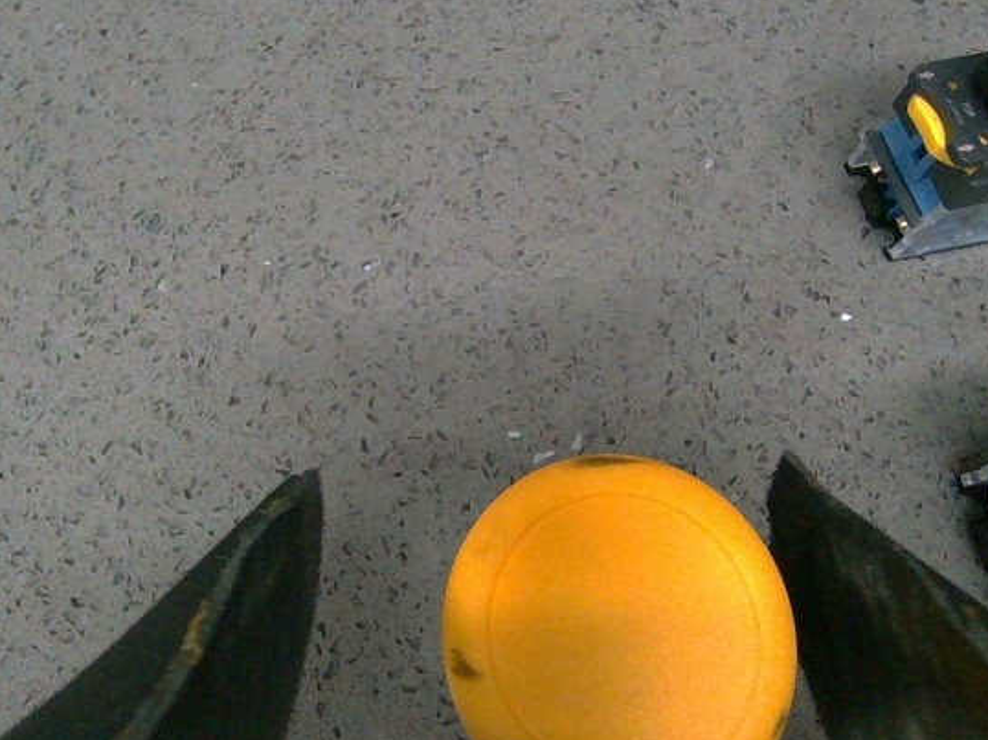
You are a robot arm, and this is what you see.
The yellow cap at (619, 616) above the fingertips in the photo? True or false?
False
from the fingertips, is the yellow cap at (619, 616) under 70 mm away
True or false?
True
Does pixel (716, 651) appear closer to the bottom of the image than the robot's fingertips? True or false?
True
